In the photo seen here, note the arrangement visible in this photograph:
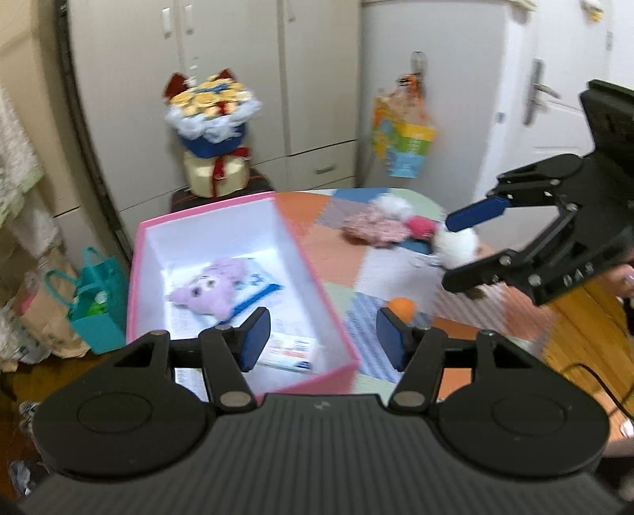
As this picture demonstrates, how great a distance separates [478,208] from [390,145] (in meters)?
0.768

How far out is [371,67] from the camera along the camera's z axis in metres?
1.035

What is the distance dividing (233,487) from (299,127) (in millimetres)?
1169

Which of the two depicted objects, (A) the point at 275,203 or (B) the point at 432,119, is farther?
(B) the point at 432,119

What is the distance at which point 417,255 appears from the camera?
48.3 centimetres

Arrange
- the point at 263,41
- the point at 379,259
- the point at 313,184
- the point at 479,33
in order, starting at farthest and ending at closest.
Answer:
1. the point at 313,184
2. the point at 263,41
3. the point at 479,33
4. the point at 379,259

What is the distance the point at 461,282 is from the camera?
6.61 inches

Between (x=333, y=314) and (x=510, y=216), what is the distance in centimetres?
100.4

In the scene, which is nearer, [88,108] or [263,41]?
[88,108]

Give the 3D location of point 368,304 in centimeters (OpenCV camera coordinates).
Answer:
(6.8, 8.5, 40.9)

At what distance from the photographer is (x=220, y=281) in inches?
13.97

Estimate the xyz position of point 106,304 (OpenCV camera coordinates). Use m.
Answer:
(-0.663, 0.189, 0.729)

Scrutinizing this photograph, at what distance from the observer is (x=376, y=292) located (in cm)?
42.4

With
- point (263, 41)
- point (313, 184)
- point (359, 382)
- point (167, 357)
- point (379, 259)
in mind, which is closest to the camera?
point (167, 357)

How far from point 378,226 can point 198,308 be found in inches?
11.56

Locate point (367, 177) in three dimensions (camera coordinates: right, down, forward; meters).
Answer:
(0.221, -0.311, 1.357)

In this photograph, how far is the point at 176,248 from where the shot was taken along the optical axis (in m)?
0.415

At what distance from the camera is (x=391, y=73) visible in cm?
94.9

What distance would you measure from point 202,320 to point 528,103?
979mm

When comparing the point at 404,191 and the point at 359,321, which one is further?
the point at 404,191

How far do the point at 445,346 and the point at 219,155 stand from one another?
0.802m

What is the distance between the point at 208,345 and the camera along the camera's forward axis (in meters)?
0.085

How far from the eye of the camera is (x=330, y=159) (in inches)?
49.86
